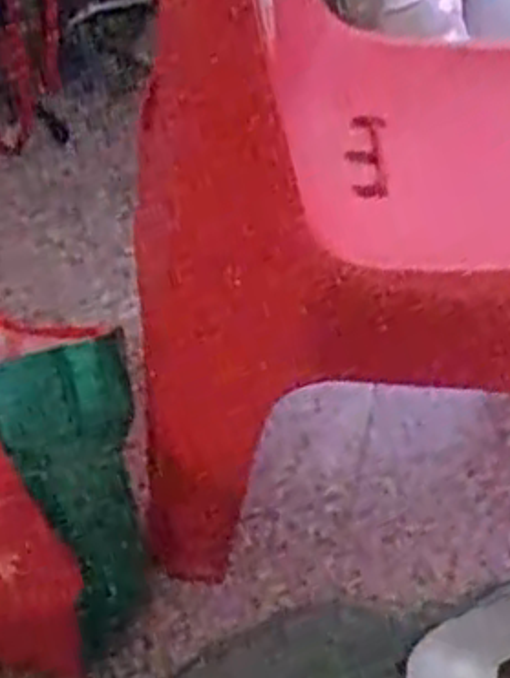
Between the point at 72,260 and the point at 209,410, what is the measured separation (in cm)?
30.1

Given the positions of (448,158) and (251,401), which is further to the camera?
(448,158)

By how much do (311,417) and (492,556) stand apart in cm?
21.1

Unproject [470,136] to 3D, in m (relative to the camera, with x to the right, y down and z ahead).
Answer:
(0.173, -0.163, 0.940)

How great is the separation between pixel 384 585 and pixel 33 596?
0.281 meters

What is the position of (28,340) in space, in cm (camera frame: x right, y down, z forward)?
(-18.7, 0.2, 99.1)

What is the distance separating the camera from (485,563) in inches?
38.50

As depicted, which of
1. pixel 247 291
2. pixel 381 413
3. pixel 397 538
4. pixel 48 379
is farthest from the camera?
pixel 381 413

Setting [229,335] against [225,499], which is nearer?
[229,335]

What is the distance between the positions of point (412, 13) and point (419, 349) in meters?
0.732

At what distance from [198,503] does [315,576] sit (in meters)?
0.119

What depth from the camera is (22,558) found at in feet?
3.044

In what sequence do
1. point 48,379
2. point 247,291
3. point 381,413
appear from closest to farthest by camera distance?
point 247,291, point 48,379, point 381,413

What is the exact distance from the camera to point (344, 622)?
0.934 meters

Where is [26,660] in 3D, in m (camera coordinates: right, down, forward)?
(-0.181, 0.256, 0.943)

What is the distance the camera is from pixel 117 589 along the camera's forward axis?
0.947m

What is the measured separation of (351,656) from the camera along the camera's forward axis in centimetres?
92.1

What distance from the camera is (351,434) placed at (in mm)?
1078

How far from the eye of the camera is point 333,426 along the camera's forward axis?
3.547 feet

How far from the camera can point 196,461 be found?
0.901 m

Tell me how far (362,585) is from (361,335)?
255 mm

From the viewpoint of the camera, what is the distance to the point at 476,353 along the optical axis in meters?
0.824

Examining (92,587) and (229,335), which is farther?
(92,587)
